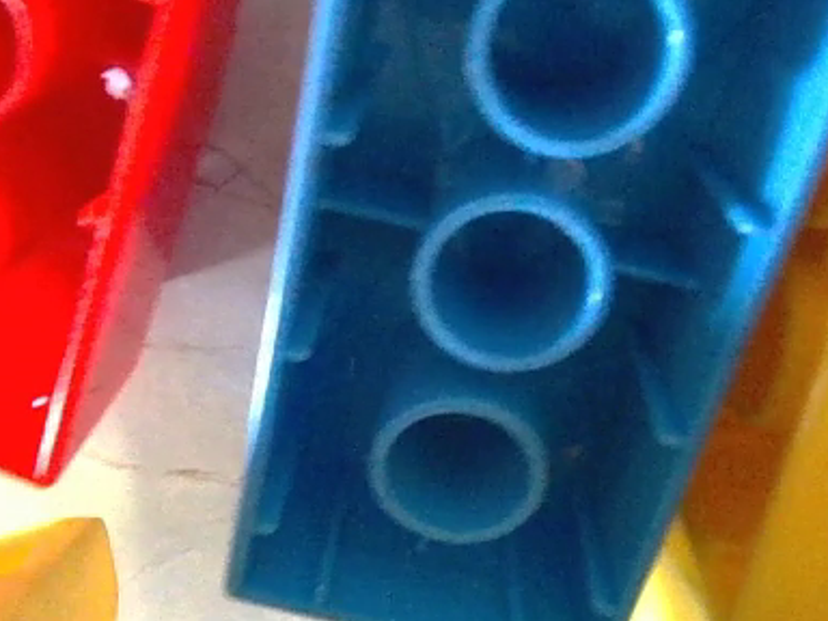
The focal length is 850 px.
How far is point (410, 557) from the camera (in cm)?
7.2
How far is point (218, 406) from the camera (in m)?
0.091
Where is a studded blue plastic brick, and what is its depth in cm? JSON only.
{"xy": [572, 102], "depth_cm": 5.8}
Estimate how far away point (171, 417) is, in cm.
9.2
